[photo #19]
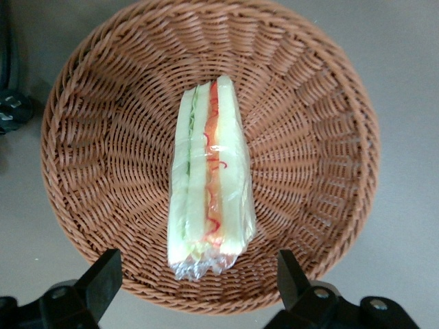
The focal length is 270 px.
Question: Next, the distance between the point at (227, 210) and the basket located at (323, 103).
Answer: Approximately 133 millimetres

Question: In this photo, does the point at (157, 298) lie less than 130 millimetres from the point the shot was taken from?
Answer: No

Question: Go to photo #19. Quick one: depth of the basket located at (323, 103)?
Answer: Approximately 233 millimetres

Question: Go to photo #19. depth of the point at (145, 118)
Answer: Approximately 259 millimetres

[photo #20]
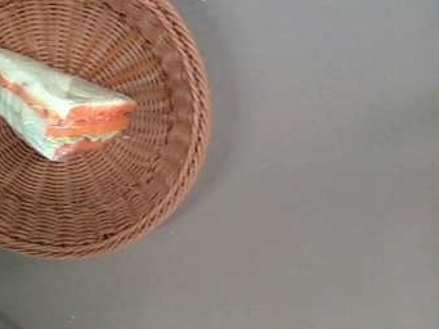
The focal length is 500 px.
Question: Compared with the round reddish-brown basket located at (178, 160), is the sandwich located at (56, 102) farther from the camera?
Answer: No

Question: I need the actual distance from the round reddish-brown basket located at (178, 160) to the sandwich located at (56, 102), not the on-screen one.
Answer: Approximately 140 millimetres

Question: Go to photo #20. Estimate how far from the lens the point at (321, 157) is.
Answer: Approximately 548 millimetres

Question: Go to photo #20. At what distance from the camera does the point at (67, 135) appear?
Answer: Approximately 398 millimetres

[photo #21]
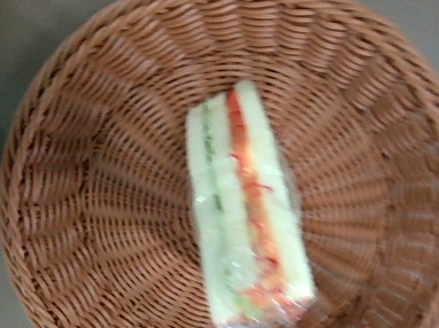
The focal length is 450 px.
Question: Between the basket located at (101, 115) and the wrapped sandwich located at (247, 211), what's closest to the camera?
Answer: The wrapped sandwich

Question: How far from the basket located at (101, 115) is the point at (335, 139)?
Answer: Approximately 158 millimetres

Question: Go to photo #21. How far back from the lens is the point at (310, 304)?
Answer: Approximately 314 millimetres

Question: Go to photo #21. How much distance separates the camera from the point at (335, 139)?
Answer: Approximately 302 millimetres

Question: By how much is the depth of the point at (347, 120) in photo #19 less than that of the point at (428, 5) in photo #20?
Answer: 292 millimetres

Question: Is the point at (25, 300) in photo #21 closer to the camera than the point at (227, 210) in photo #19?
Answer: No

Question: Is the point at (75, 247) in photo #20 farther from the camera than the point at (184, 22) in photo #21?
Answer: Yes

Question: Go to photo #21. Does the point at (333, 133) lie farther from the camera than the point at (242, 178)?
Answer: Yes

